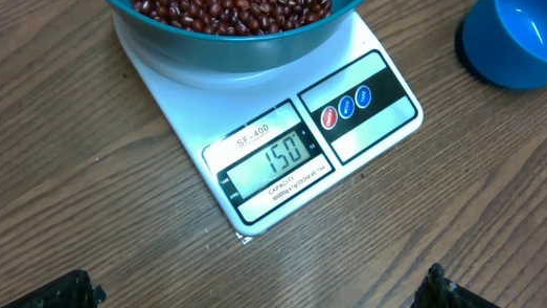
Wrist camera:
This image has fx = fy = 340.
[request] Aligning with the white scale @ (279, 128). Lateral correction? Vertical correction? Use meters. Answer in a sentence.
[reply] Centering the claw on the white scale means moving it 0.012 meters right and 0.000 meters up.
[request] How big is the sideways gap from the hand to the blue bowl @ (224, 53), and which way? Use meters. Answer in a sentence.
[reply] The side offset from the fingertips to the blue bowl @ (224, 53) works out to 0.017 meters left.
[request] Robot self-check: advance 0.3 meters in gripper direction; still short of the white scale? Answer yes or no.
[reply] No.
